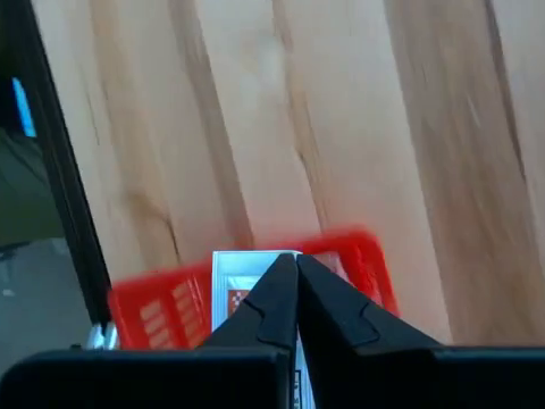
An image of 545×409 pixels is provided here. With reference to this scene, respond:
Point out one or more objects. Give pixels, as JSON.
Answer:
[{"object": "packet", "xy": [240, 283]}]

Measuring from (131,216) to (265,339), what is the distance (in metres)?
0.18

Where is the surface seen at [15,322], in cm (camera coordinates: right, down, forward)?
(-68.8, 31.5, 95.6)

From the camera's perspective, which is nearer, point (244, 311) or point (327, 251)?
point (244, 311)

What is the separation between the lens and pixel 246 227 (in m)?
0.20

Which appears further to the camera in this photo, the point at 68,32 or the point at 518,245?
the point at 68,32

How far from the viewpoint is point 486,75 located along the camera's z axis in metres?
0.17

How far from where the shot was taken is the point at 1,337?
0.97m

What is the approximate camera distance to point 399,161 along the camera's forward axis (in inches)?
7.17

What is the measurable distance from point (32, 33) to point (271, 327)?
0.23 metres

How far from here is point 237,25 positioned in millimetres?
189

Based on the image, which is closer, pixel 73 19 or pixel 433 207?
pixel 433 207

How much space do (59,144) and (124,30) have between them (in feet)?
0.25

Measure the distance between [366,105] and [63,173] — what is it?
0.18m

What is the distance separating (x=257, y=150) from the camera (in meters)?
0.20

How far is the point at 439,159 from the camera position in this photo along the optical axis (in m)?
0.18

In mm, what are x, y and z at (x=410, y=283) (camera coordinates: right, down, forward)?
(70, 40, 189)

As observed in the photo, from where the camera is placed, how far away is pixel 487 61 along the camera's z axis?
0.17m
